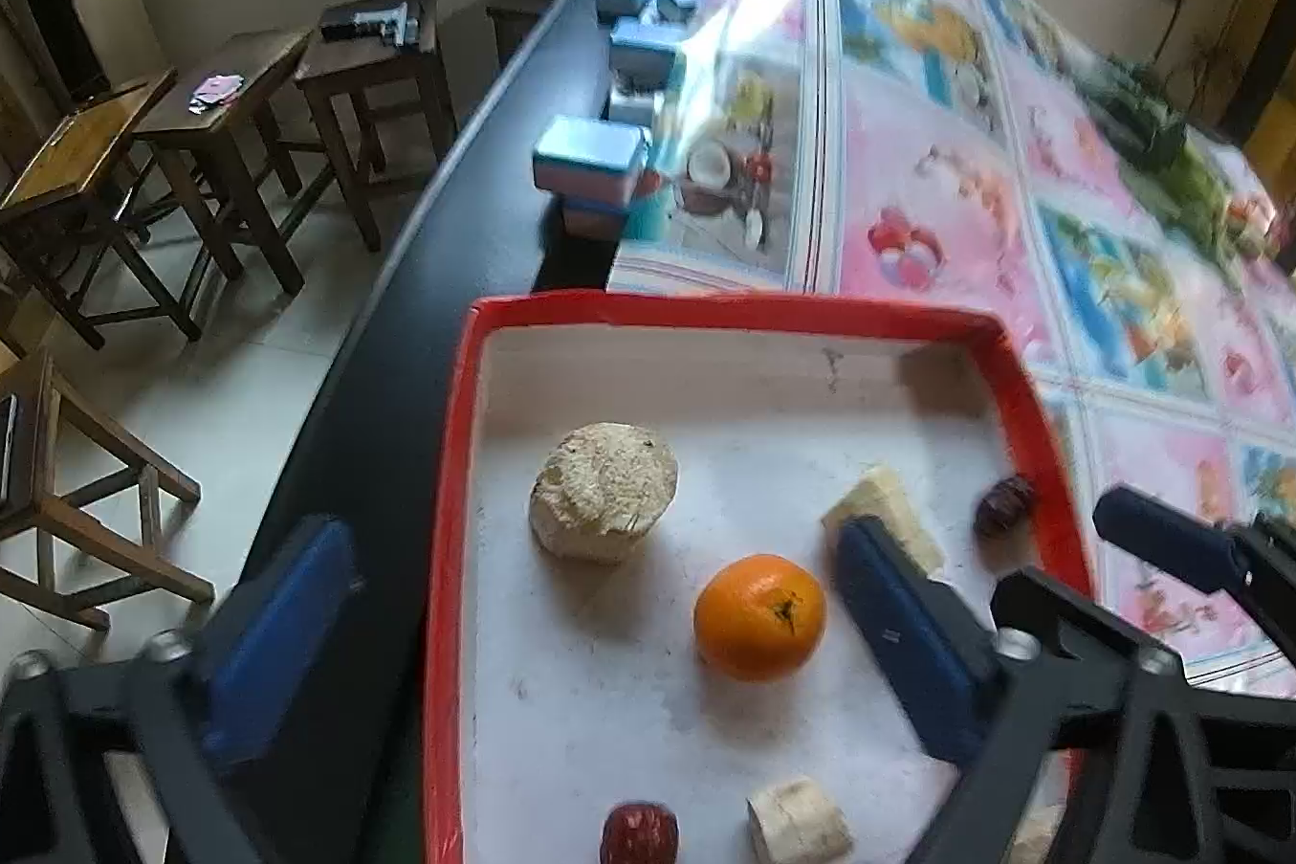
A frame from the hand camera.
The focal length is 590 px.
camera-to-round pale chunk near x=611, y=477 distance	155 mm
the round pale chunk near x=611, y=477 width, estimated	33 mm
